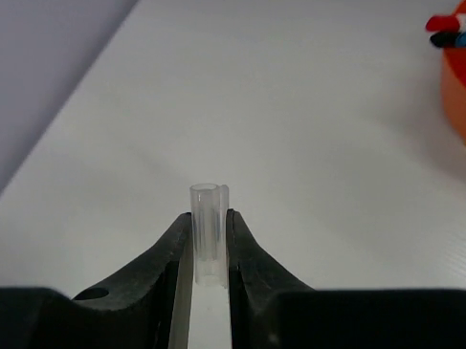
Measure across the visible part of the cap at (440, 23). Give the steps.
Real span ≈ 2.4 cm
Edge pixels: (427, 23), (459, 23)
Apparent span = 459 − 427 = 32 px
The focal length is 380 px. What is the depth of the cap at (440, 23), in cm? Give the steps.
Distance from the camera = focal length × real span / apparent span = 380 × 2.4 / 32 = 28.5 cm
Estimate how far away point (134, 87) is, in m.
0.578
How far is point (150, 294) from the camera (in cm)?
7.3
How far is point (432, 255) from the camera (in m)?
0.322
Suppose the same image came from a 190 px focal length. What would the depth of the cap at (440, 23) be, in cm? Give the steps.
Distance from the camera = focal length × real span / apparent span = 190 × 2.4 / 32 = 14.2 cm
